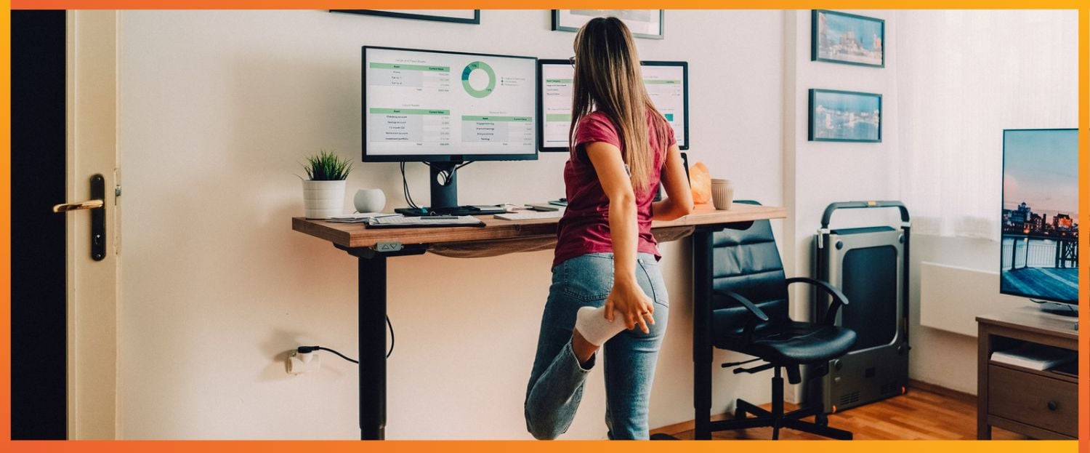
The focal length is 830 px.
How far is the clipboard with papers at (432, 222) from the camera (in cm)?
213.9
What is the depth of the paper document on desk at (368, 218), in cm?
226.6
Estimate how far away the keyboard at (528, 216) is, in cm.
233.0
